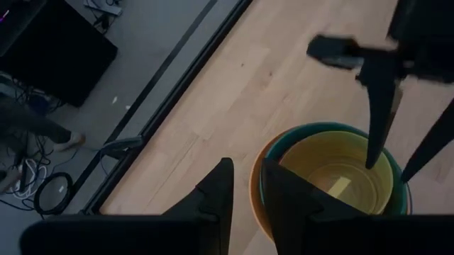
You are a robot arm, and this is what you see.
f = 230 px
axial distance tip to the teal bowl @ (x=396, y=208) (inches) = 3.7
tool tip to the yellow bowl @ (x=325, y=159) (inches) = 9.1
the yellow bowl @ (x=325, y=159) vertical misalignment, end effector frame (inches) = down 3.4
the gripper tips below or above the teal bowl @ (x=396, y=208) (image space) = above
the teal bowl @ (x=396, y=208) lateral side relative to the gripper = right
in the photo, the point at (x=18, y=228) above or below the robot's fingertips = below
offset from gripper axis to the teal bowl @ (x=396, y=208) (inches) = right 6.3 and down 3.9
